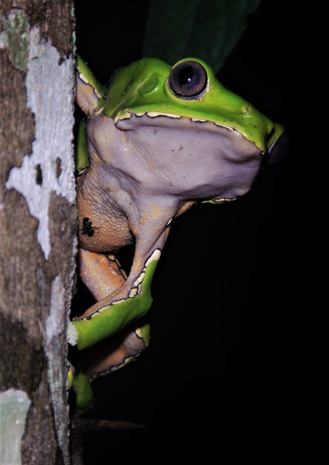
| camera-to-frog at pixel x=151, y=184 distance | 163 mm |
